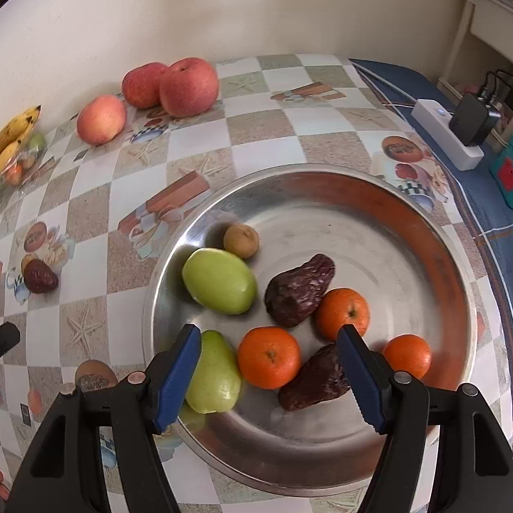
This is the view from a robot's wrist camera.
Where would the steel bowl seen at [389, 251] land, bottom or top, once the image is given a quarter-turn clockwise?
Bottom
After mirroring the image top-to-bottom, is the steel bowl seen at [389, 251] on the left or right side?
Right
